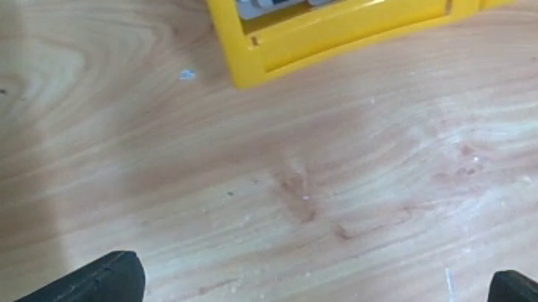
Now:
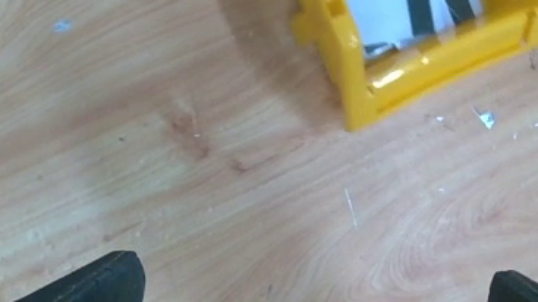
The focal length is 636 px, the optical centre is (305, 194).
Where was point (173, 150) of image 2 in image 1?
[280, 210]
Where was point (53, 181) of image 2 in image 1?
[158, 227]
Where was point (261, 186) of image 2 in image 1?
[362, 256]
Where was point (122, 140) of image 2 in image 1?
[231, 194]
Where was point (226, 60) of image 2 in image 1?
[344, 125]
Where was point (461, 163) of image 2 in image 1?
out of view
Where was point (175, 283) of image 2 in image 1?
out of view
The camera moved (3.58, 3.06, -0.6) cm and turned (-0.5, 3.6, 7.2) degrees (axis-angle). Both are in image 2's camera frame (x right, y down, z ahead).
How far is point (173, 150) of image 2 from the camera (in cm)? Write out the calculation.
In image 1: (280, 210)
Lens distortion: small
Corrected for the turn = (280, 210) rotated by (0.5, -3.6, -7.2) degrees = (242, 210)
Disparity in x = 242 - 173 = 69 px
Pixels from centre = 242 - 305 = -63 px
Depth = (focal length · move right - pixels from centre · move ahead) / disparity = (636 · 3.58 - (-63) · (-0.6)) / 69 = (2276.88 - 37.8) / 69 = 2239.08 / 69 = 32.5 cm
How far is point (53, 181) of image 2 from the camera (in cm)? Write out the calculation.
In image 1: (158, 227)
Lens distortion: small
Corrected for the turn = (158, 227) rotated by (0.5, -3.6, -7.2) degrees = (120, 243)
Disparity in x = 120 - 53 = 67 px
Pixels from centre = 120 - 305 = -185 px
Depth = (focal length · move right - pixels from centre · move ahead) / disparity = (636 · 3.58 - (-185) · (-0.6)) / 67 = (2276.88 - 111) / 67 = 2165.88 / 67 = 32.3 cm
